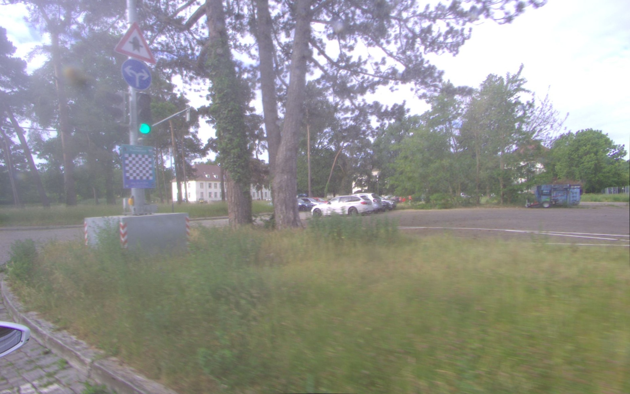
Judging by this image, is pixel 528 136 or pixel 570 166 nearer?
pixel 528 136

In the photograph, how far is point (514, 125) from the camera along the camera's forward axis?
88.2 feet

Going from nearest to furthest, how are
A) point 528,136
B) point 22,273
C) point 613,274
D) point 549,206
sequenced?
point 613,274 → point 22,273 → point 528,136 → point 549,206

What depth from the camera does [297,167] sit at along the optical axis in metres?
9.92

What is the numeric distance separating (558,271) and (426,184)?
25843mm

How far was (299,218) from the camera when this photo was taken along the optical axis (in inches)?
382

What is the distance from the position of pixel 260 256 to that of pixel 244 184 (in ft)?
11.8

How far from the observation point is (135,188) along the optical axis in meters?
6.65

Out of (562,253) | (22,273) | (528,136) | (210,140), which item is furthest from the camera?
(210,140)

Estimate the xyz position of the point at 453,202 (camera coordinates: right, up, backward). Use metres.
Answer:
(11.09, 0.07, -25.84)

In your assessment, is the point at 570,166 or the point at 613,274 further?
the point at 570,166

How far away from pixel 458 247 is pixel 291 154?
5.42 meters

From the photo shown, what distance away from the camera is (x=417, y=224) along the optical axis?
12706 mm

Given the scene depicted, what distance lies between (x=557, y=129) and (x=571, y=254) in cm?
2310

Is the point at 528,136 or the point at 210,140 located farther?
the point at 210,140

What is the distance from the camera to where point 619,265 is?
4653 millimetres

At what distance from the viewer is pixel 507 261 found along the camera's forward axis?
16.0ft

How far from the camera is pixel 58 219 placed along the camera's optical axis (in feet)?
71.0

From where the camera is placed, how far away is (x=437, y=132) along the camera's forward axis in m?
27.9

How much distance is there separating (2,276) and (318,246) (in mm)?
6412

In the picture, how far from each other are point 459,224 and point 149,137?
414 inches

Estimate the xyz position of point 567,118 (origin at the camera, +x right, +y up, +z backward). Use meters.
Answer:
(17.74, 5.71, -22.64)

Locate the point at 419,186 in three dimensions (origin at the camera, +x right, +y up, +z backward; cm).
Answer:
(874, 138, -2700)
